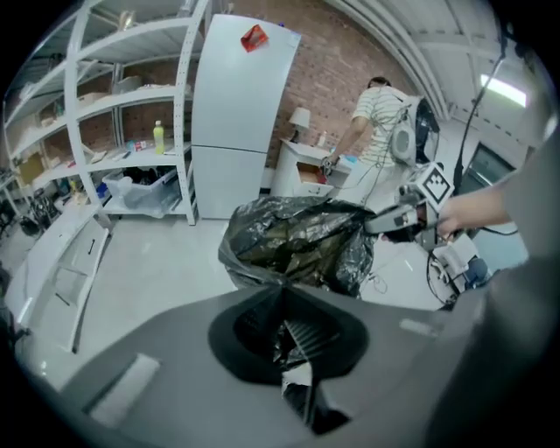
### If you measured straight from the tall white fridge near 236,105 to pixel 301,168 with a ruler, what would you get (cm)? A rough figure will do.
81

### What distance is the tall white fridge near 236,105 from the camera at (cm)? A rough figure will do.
63

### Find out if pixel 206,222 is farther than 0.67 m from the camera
Yep.

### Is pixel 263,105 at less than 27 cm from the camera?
Nope.

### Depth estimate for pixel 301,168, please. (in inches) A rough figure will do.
50

